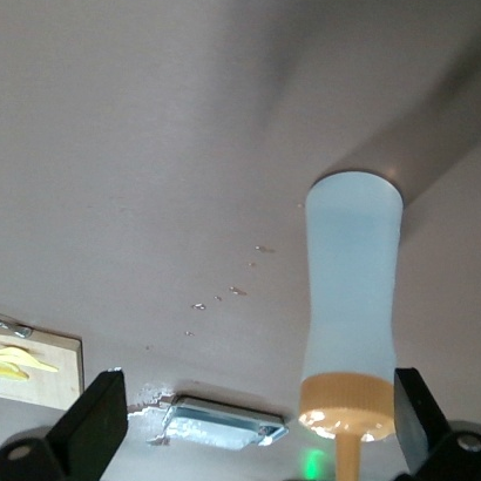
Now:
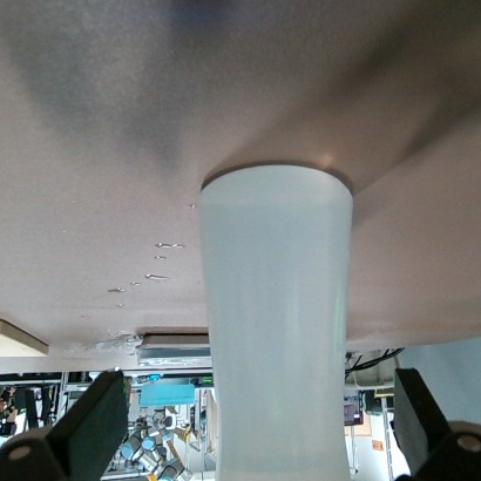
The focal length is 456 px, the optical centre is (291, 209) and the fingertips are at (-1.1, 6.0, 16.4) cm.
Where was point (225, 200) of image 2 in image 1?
[325, 200]
